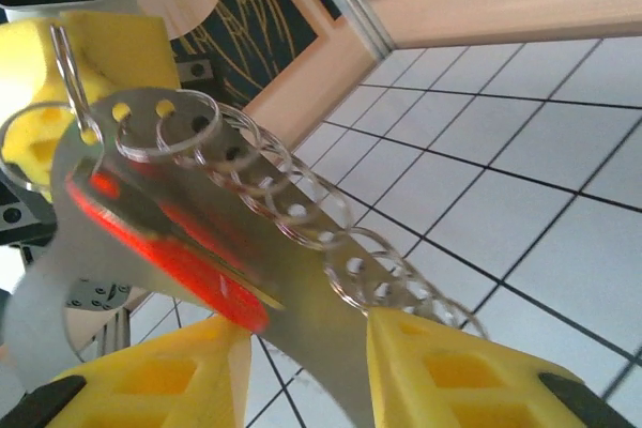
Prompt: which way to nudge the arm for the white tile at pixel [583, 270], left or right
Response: right

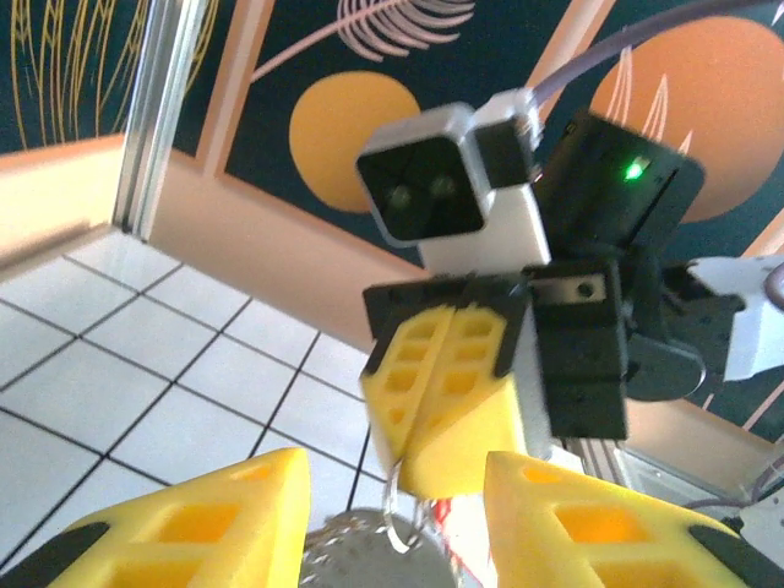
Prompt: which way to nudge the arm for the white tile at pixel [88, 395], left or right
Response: left

